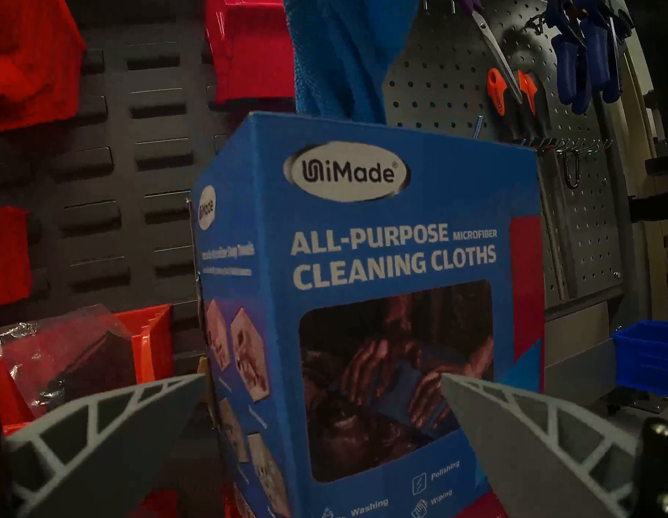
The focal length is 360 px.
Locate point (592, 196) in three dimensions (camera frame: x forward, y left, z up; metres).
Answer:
(0.523, -0.402, 0.100)

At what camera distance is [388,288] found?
0.500 feet

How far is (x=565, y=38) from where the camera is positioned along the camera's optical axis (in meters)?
0.449

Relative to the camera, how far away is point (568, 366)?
1.448 feet

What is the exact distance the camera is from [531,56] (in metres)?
0.496

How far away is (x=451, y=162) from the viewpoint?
0.168 meters

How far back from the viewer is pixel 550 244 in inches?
17.71

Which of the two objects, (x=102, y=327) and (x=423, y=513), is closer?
(x=423, y=513)

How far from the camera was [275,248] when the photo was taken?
13.1 centimetres

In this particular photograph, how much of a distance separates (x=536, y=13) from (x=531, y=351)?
1.913ft

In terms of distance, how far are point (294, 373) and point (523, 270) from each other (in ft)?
0.449

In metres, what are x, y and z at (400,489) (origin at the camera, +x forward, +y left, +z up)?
(0.156, -0.032, -0.108)

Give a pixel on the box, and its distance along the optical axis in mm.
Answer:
(387, 243), 152 mm

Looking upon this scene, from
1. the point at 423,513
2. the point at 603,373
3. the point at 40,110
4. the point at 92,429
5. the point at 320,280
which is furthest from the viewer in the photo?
the point at 603,373

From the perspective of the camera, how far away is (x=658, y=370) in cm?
41.6

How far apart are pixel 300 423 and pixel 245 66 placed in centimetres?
27.1

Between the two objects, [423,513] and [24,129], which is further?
[24,129]

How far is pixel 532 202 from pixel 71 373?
29.2 cm
